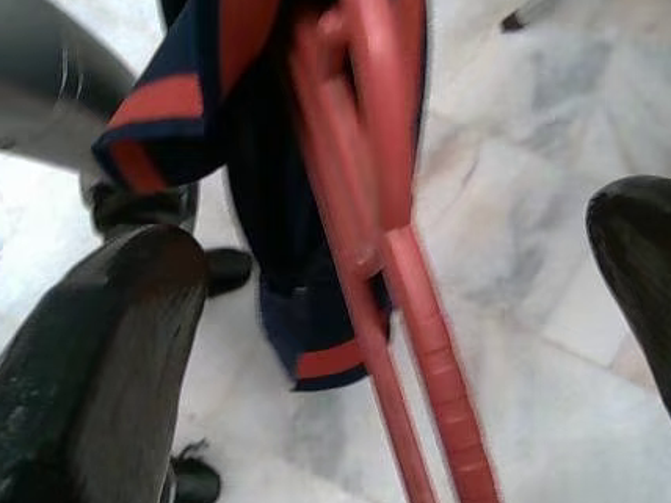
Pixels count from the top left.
closer to camera: point (x=370, y=469) or point (x=184, y=358)?
=> Point (x=184, y=358)
Which of the two, point (x=641, y=57) or point (x=29, y=332), is further from the camera?
=> Point (x=641, y=57)
depth of point (x=27, y=110)
(in cm)
=> 35.9 cm
how far point (x=370, y=469) from point (x=646, y=99)
(in cm)
=> 73.6 cm
What's the z-distance of point (x=657, y=101) from the camera (cm)?
=> 103.2 cm
